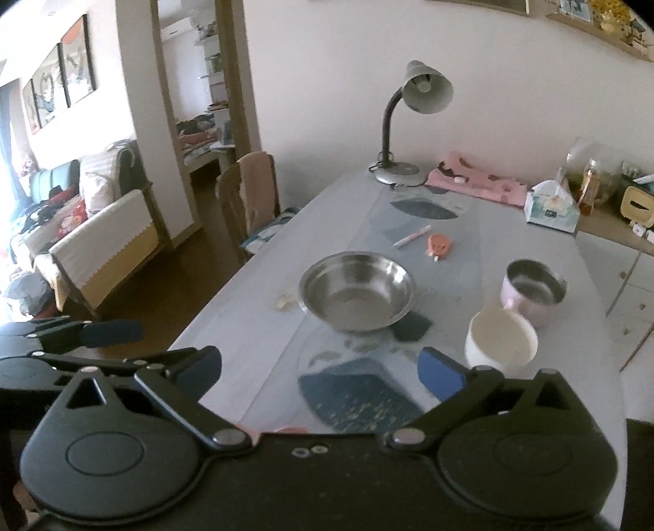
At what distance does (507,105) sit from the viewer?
80.4 centimetres

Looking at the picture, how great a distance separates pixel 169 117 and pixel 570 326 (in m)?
2.440

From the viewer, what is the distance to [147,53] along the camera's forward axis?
54.93 inches

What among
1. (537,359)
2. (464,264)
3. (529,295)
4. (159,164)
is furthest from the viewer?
(159,164)

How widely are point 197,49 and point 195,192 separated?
1.747m

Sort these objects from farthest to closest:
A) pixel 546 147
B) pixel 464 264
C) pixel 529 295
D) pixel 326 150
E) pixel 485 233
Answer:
pixel 326 150 → pixel 546 147 → pixel 485 233 → pixel 464 264 → pixel 529 295

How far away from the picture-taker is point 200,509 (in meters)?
0.035

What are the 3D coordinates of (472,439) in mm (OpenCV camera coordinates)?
(32, 34, 51)

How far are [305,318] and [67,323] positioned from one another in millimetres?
390

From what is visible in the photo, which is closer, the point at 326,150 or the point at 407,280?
the point at 407,280

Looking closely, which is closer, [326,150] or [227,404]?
[227,404]

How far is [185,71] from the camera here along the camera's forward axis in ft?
9.076

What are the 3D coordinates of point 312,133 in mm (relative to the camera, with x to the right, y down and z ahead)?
(-35, -614, 1197)

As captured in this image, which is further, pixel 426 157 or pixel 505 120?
pixel 426 157

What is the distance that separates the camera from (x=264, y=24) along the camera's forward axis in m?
0.929

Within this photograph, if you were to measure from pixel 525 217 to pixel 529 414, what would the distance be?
90.3 cm

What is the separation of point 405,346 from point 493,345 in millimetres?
142

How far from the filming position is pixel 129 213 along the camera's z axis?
1.608 meters

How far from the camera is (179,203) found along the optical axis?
7.002ft

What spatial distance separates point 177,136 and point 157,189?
0.446 metres

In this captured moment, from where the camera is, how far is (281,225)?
1.253 meters

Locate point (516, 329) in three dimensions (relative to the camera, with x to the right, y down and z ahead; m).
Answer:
(0.302, 0.079, 0.393)

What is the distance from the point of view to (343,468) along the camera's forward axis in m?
0.048
